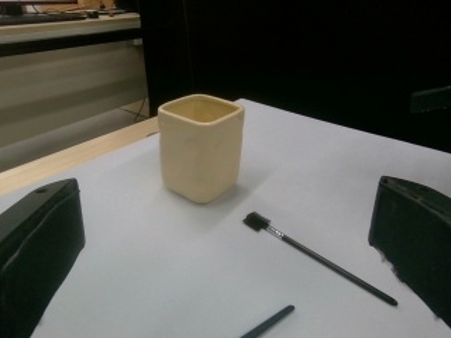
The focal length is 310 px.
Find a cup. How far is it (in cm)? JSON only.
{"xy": [200, 147], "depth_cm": 33.0}
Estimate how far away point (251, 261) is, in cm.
30.3
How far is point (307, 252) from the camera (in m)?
0.310
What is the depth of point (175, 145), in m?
0.348
